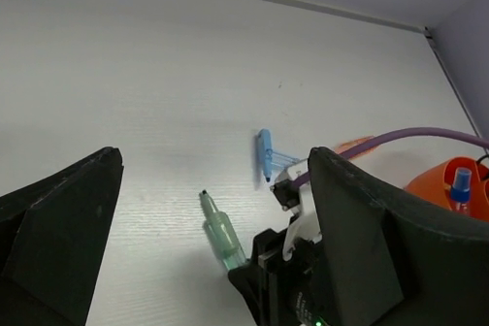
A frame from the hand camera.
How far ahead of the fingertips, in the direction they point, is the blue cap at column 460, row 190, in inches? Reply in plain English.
For the fingertips to be even with the blue cap at column 460, row 190, the arm must advance 5.5 inches.
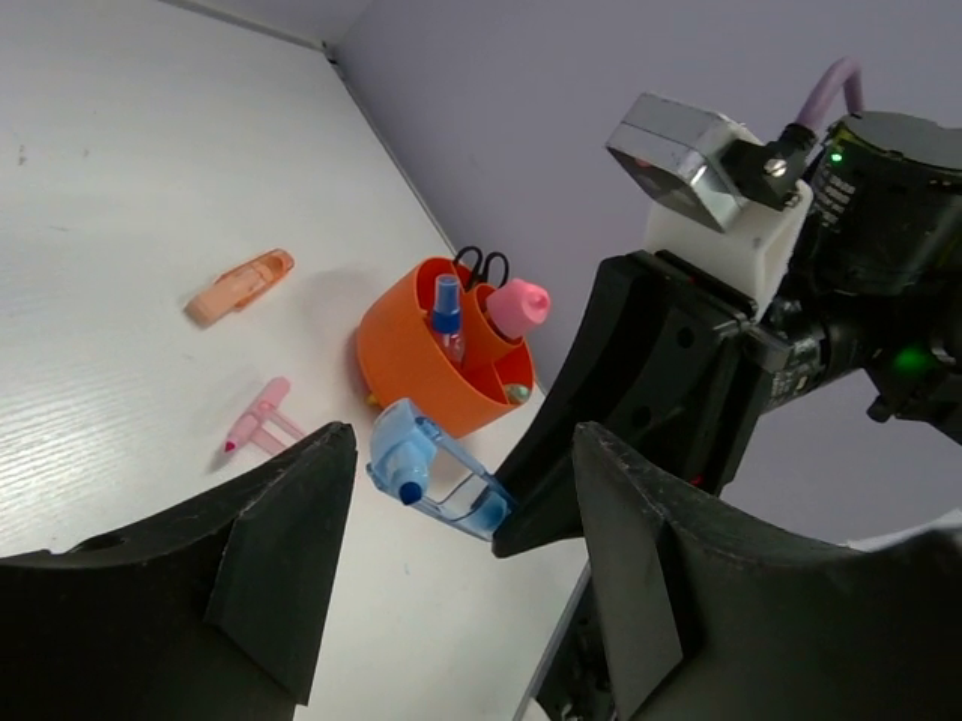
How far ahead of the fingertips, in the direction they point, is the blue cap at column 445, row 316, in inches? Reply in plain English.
For the fingertips to be even with the blue cap at column 445, row 316, the arm must advance 8.7 inches.
